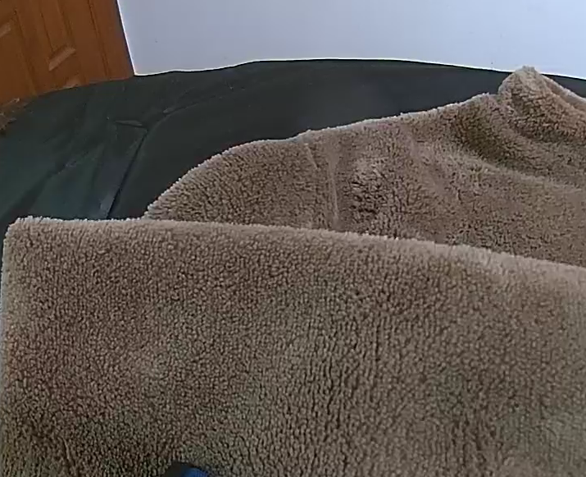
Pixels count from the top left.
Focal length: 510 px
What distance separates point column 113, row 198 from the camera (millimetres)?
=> 239mm.
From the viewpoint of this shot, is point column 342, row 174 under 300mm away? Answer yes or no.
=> Yes.
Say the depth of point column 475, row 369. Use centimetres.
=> 10.0cm.
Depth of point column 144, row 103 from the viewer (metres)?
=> 0.314m.
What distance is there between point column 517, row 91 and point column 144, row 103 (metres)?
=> 0.229m.
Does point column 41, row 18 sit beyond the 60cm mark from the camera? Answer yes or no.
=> Yes.
